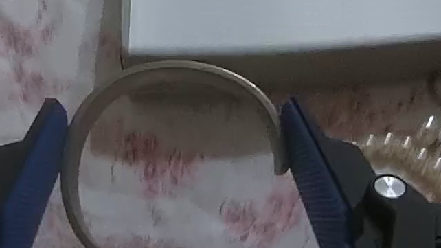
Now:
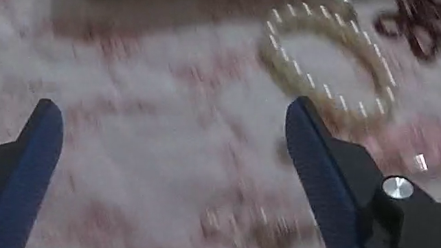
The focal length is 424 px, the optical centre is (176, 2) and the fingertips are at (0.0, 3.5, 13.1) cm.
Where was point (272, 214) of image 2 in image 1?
out of view
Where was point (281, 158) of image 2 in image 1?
out of view
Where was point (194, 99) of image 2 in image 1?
out of view
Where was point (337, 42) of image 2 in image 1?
[415, 178]
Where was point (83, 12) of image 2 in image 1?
[128, 122]
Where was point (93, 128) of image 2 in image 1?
out of view
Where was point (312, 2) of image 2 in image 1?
[394, 127]
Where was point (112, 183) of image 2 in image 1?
out of view
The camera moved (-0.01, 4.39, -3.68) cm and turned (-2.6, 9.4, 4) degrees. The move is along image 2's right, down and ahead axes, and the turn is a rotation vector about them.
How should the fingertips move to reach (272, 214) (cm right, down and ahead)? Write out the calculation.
In image 1: out of view, so can't triangulate
Depth by eye ≈ 14.4 cm
Right of the camera ≈ 3.7 cm
Down from the camera ≈ 8.1 cm
Offset = (right, down, depth) - fingertips = (3.7, 8.1, 14.4) - (0.0, 3.5, 13.1) = (3.7, 4.6, 1.3) cm
Would the fingertips close on that exact spot? no
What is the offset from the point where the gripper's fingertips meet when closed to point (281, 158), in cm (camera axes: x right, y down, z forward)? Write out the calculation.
In image 1: out of view, so can't triangulate
Depth by eye ≈ 16.3 cm
Right of the camera ≈ 4.4 cm
Down from the camera ≈ 6.4 cm
Offset = (right, down, depth) - fingertips = (4.4, 6.4, 16.3) - (0.0, 3.5, 13.1) = (4.4, 2.9, 3.2) cm
Would the fingertips close on that exact spot? no
